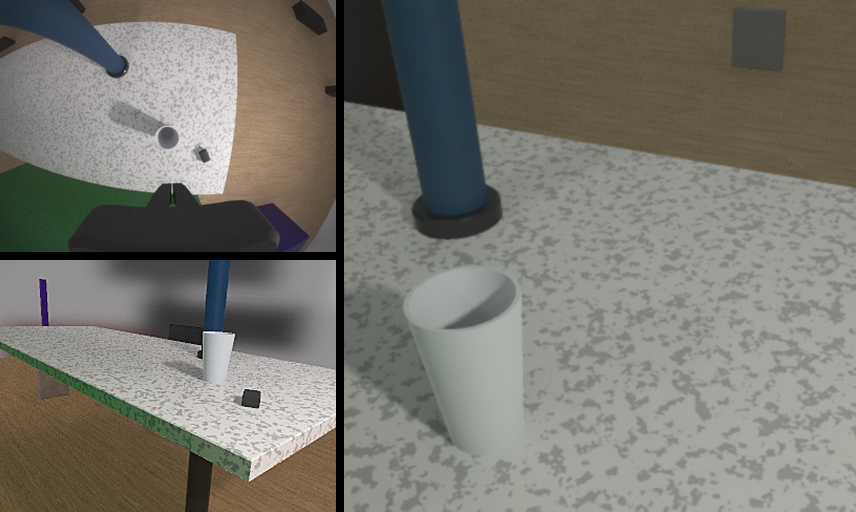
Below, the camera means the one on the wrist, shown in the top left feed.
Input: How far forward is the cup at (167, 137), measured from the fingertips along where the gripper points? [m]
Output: Measured along the approach axis, the fingertips are short of the cup at (167, 137) by 0.392m.
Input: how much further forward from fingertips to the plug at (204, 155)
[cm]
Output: Depth-wise, along the approach, the plug at (204, 155) lies in front of the fingers by 37.6cm.
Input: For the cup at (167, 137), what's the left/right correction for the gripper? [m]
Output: With respect to the gripper tips, the lateral displacement of the cup at (167, 137) is 0.010m left.
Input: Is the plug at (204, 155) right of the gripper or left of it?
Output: To bring the tool in line with the plug at (204, 155), nudge it right.
